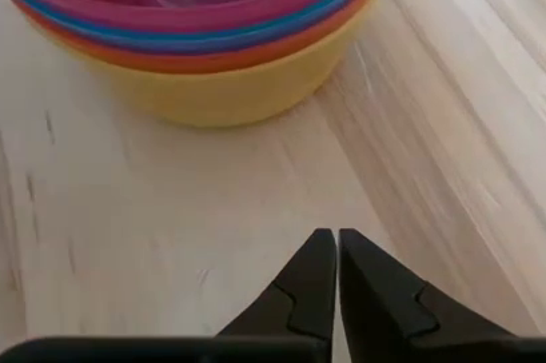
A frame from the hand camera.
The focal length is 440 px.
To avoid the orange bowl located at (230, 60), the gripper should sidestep right.
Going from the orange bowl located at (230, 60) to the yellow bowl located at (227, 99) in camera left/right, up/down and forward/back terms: 0.4 cm left, 0.6 cm down and 1.8 cm forward.
